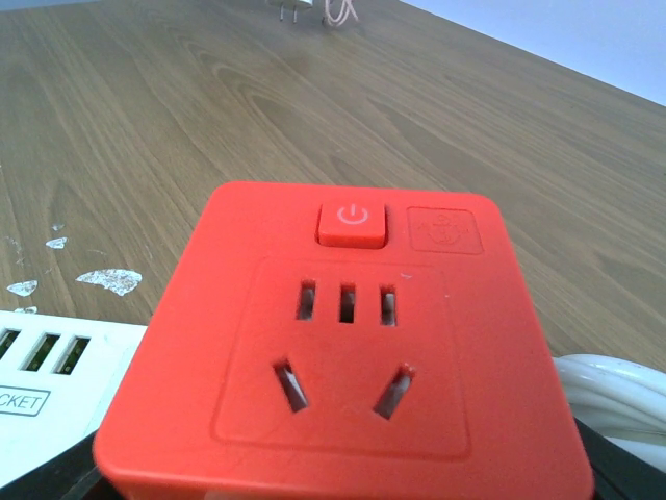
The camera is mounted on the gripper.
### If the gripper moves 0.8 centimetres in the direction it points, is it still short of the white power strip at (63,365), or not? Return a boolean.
True

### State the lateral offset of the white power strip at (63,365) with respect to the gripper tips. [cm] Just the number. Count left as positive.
+8.0

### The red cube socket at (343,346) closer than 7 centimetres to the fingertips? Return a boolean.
True

